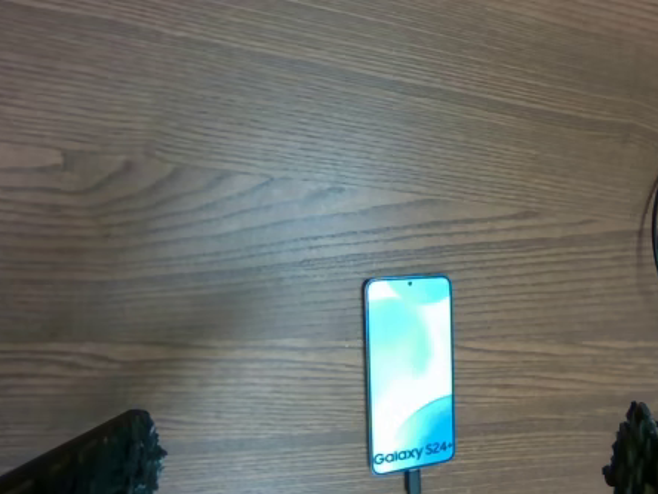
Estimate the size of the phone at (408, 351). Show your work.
True span ≈ 15.8 cm
Edges: (407, 277), (412, 468)
Span in pixels = sqrt((412 - 407)^2 + (468 - 277)^2) = 191 px
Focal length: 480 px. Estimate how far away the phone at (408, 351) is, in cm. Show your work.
Depth = focal length * true span / span in pixels = 480 * 15.8 / 191 = 39.7 cm
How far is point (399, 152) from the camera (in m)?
0.395
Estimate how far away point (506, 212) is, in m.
0.434
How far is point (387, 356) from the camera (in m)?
0.386
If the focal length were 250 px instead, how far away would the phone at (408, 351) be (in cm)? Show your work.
Depth = focal length * true span / span in pixels = 250 * 15.8 / 191 = 20.7 cm
